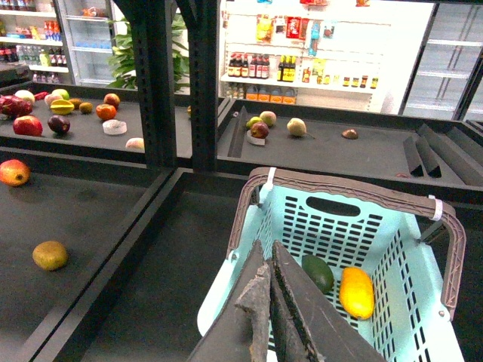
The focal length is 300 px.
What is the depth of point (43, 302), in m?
0.574
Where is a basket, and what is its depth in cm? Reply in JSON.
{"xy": [351, 222], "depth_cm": 61.0}
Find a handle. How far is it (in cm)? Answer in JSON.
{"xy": [389, 199], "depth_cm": 38.7}
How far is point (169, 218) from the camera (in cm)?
82.3
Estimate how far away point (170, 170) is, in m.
0.929
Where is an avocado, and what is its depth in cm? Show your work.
Pixel: (319, 271)
Endpoints: (305, 255), (332, 287)
Size in pixels = √((332 − 305)² + (287 − 255)²) = 42 px
True size ≈ 8.3 cm
Depth = focal length × true size ÷ size in pixels = 300 × 8.3 ÷ 42 = 59.3 cm
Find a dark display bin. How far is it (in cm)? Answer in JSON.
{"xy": [81, 203], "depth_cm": 86.7}
